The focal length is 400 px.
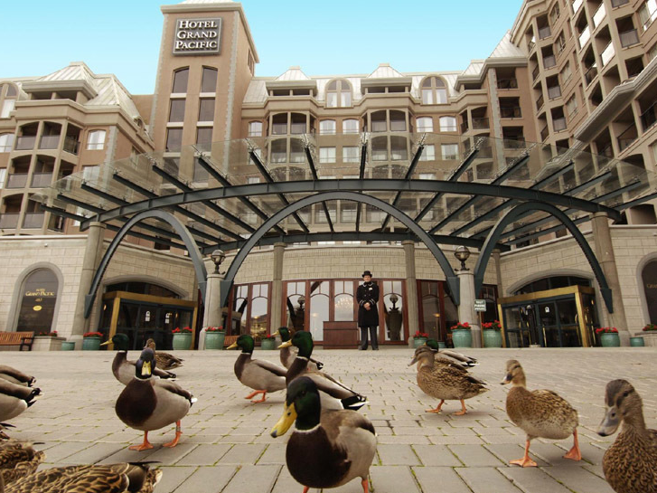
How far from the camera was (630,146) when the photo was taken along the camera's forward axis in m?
25.3

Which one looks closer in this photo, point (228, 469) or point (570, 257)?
point (228, 469)

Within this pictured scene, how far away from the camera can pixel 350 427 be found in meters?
2.08

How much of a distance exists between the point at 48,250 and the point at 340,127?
2574cm

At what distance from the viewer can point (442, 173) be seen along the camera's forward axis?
1593cm

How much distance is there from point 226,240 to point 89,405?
61.8 ft

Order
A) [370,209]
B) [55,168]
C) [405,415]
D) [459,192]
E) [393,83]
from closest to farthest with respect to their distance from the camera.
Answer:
[405,415], [459,192], [370,209], [55,168], [393,83]

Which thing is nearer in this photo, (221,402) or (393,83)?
(221,402)

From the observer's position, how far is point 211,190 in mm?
17131

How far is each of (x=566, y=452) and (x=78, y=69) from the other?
46716 millimetres

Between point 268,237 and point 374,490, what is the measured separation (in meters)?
20.8

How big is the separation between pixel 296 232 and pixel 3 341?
616 inches

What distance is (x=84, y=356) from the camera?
13136 mm

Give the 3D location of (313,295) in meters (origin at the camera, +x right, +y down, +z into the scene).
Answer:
(-0.83, 2.79, 23.18)

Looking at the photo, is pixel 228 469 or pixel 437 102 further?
pixel 437 102

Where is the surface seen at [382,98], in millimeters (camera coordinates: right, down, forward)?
(5104, -13798, 36827)

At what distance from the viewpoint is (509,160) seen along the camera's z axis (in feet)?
49.1

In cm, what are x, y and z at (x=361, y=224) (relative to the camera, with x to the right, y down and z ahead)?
(190, -125, 2274)

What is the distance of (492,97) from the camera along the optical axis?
3644cm

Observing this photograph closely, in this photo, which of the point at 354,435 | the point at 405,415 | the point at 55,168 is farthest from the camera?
the point at 55,168

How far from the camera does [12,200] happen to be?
33997 mm

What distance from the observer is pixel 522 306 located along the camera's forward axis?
2223cm

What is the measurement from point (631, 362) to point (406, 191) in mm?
9874
